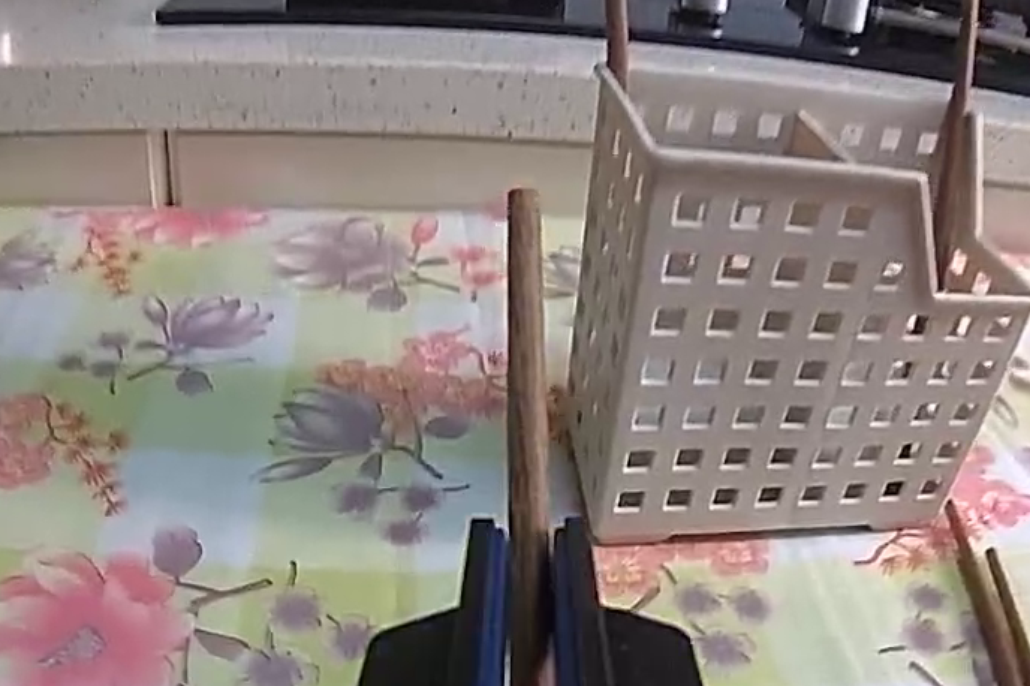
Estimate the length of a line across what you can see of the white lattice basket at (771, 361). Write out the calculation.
Physical size: about 15.7 cm
Opposite edges: (784, 529), (827, 97)
Size in the image = sqrt((827 - 784)^2 + (529 - 97)^2) = 434 px
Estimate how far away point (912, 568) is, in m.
0.32
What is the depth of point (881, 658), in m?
0.28
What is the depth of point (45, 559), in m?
0.28
